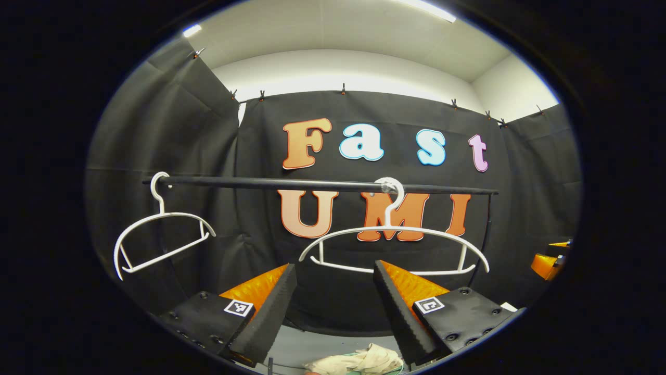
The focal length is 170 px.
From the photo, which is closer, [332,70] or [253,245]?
[253,245]

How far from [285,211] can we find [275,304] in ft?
2.580

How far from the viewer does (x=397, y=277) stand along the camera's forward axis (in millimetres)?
99

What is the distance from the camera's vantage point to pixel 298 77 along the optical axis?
1075 mm

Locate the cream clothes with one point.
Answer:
[364,359]

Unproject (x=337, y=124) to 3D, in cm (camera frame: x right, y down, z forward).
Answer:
(3.1, -40.9, 85.6)

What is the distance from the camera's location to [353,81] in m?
0.961

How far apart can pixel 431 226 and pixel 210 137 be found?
4.221 ft

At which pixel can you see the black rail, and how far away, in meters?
(312, 184), 0.238 meters

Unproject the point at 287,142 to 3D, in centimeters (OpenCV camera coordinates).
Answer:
(-24.5, -29.8, 87.4)

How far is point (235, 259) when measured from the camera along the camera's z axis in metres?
0.755

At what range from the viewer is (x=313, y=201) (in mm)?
809

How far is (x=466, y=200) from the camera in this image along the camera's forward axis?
0.681 meters

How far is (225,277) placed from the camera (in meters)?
0.654

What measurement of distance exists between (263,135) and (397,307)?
107.9cm

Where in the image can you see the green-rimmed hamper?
(399, 369)

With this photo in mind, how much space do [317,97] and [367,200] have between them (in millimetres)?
802

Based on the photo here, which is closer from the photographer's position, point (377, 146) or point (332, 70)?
point (377, 146)

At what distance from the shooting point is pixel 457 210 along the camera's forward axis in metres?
0.697

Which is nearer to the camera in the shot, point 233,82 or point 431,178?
point 431,178
